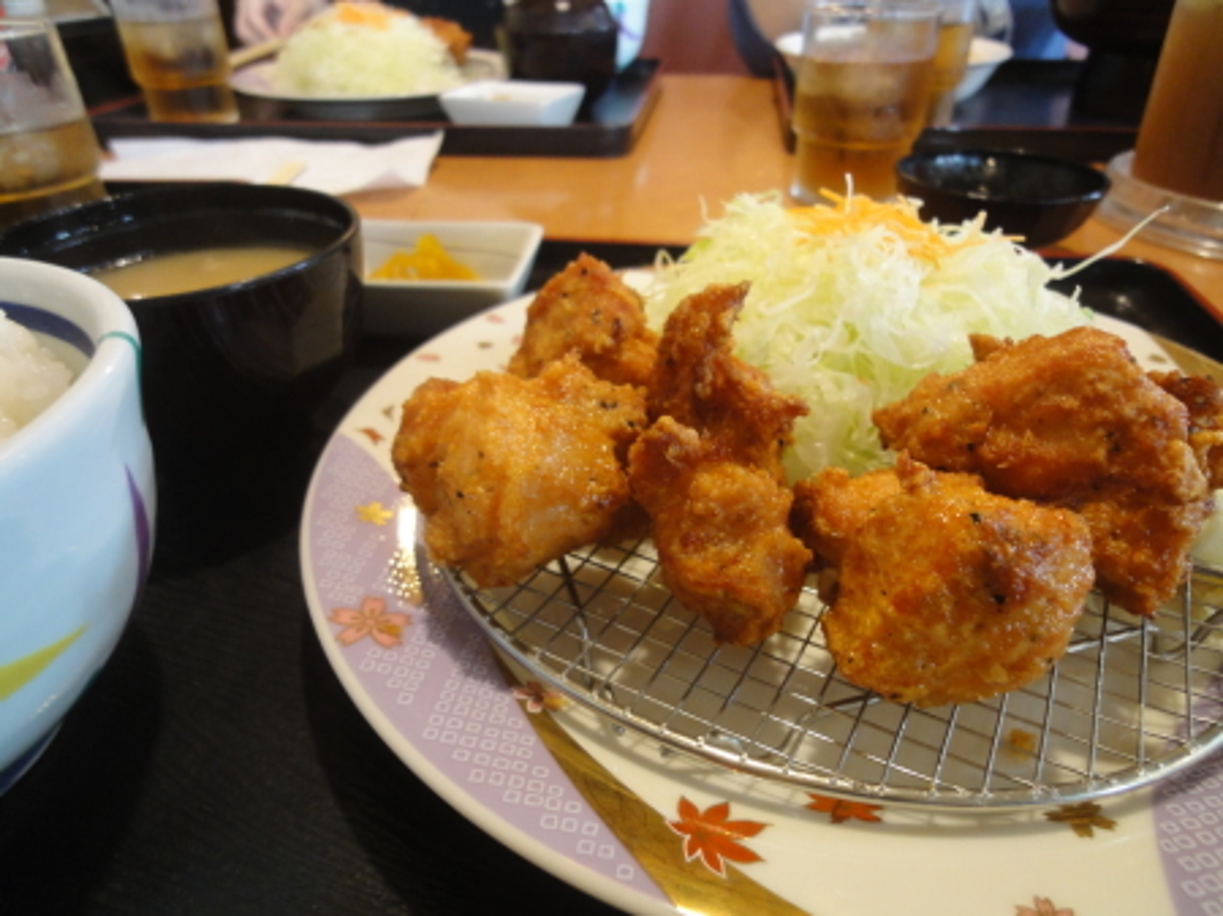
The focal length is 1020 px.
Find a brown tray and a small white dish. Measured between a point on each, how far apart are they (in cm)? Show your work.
Brown tray: pixel (563, 142), depth ≈ 57.7 cm
Small white dish: pixel (968, 82), depth ≈ 59.6 cm
Gap across the image ≈ 23.9 cm
Depth gap = 59.6 − 57.7 = 1.9 cm
Total distance = √(gap across the image² + depth gap²) = √(23.9² + 1.9²) = 24.0 cm
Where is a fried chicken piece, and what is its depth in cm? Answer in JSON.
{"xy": [1072, 449], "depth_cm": 25.9}
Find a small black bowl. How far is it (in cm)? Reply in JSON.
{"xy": [1004, 191], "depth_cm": 45.1}
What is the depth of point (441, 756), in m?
0.242
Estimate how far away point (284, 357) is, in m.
0.309
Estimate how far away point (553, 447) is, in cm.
26.5
